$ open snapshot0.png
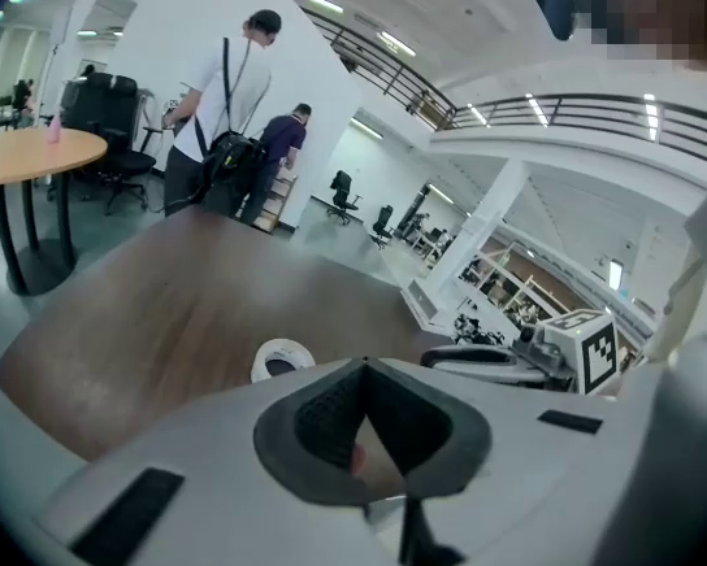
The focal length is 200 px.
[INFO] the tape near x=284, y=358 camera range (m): 0.38
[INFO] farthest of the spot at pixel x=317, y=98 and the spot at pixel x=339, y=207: spot at pixel x=339, y=207
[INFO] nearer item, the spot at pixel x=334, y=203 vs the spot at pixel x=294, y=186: spot at pixel x=294, y=186
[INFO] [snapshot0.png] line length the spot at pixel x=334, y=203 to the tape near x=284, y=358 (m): 4.99
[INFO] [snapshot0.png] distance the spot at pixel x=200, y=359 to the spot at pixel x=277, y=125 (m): 1.94
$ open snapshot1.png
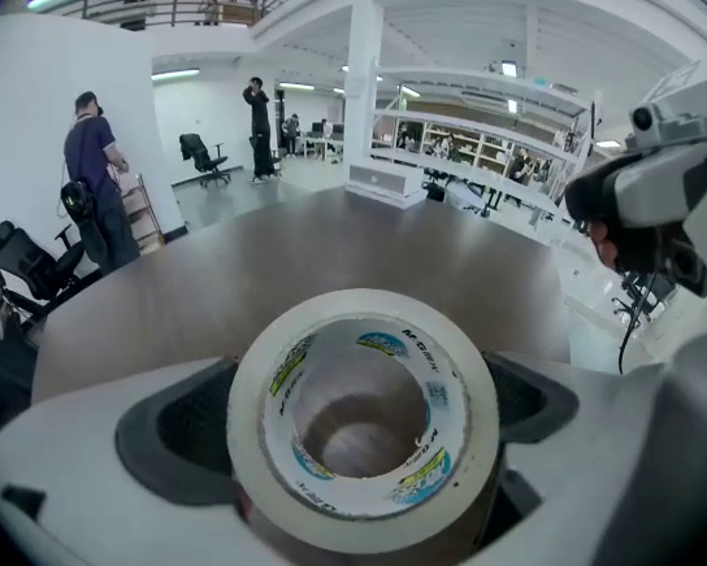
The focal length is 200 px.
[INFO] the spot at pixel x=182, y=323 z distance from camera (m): 0.25
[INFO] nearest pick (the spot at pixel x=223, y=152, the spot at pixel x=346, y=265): spot at pixel x=346, y=265
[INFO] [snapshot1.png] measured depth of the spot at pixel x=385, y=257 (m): 0.41
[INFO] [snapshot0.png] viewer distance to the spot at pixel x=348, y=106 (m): 2.01
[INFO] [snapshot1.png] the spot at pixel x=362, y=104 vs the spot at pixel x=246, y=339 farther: spot at pixel x=362, y=104
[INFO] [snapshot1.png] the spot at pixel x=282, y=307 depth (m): 0.30
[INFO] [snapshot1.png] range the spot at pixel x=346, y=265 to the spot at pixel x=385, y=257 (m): 0.09
